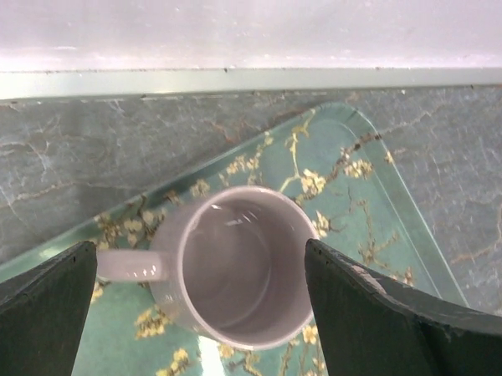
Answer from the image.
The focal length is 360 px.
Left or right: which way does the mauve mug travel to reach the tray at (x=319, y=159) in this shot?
Right
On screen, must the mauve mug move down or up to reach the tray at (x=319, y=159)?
Up
